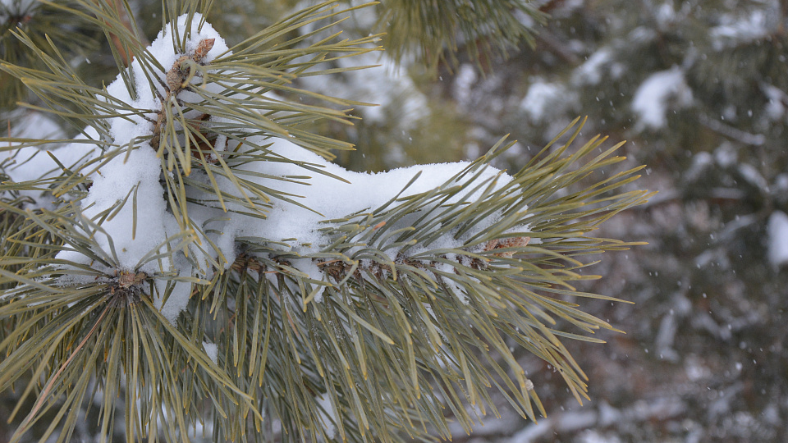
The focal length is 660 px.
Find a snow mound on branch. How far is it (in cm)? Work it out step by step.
Position in the image: (136, 162)
Endpoints: (117, 267), (182, 15)
Size in the image = sqrt((182 - 117)^2 + (267 - 15)^2) = 260 px
Real size ≈ 9.1 cm
Depth = focal length * real size / size in the image = 660 * 9.1 / 260 = 23.1 cm
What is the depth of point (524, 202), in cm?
23.5
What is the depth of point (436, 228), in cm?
23.5
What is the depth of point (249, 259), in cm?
24.2
